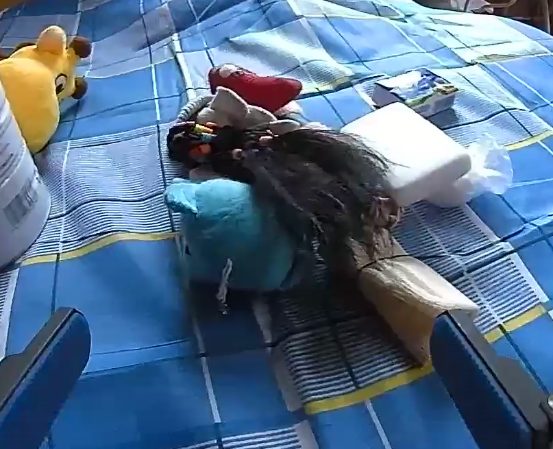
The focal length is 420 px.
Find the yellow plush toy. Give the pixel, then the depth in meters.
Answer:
(40, 85), 0.330 meters

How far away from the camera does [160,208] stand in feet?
1.041

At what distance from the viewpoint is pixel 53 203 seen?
0.323m

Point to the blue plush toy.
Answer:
(232, 237)

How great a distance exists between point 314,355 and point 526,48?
0.540 m

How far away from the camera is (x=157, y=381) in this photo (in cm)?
21.4

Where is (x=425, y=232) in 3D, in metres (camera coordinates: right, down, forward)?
(0.105, 0.007, 0.282)

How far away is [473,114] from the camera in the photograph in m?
0.382

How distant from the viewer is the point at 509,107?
0.385 meters

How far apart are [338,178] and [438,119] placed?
0.701 ft

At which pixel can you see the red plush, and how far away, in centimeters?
[253,87], 31.7 centimeters

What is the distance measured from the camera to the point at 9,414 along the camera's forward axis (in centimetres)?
6.7

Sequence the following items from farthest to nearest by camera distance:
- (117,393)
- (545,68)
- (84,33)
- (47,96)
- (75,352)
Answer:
(84,33) > (545,68) > (47,96) > (117,393) > (75,352)

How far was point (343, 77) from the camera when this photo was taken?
1.403ft

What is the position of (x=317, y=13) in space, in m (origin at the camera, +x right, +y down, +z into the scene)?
(0.058, -0.285, 0.519)

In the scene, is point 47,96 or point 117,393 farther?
point 47,96

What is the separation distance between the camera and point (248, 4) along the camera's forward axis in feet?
1.765

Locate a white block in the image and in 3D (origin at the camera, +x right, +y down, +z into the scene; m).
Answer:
(406,146), at (0.085, -0.050, 0.263)

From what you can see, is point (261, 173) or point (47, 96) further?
point (47, 96)

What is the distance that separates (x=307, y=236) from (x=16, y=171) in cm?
21.7

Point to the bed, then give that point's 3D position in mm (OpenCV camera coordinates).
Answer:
(406, 36), at (178, -250, 510)

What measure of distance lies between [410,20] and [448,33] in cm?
6.2
